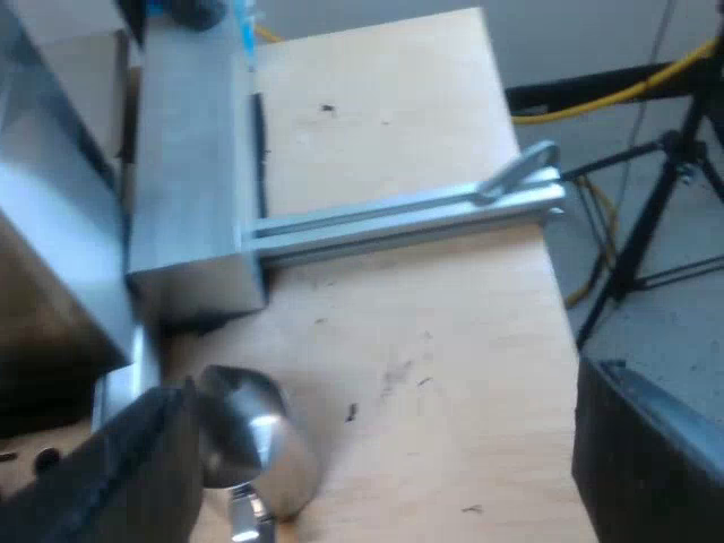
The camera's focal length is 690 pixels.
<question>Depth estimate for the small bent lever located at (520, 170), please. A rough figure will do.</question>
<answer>About 21 inches.</answer>
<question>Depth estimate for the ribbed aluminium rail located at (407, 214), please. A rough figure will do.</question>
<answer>About 21 inches.</answer>
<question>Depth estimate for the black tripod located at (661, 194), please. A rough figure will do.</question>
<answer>About 41 inches.</answer>
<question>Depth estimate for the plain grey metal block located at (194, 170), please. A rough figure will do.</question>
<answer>About 20 inches.</answer>
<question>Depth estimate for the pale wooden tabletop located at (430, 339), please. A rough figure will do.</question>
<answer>About 20 inches.</answer>
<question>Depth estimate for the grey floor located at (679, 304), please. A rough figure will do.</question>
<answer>About 54 inches.</answer>
